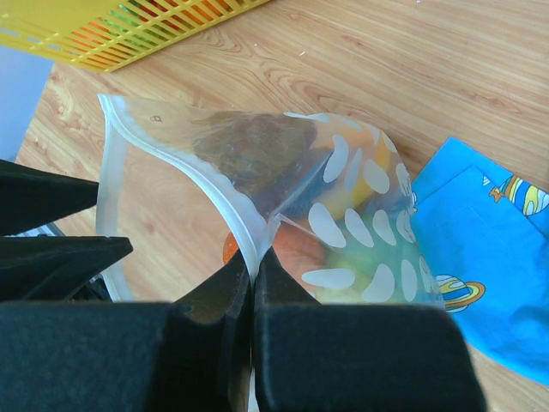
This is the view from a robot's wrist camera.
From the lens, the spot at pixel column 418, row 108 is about 327 millimeters away.
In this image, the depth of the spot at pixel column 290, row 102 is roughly 384 millimeters.
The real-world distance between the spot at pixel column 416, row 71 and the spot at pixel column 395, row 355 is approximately 357 millimeters.
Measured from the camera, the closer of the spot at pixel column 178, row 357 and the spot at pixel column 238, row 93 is the spot at pixel column 178, row 357.
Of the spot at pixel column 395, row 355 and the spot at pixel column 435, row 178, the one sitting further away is the spot at pixel column 435, row 178.
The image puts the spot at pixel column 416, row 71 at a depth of 329 millimeters.
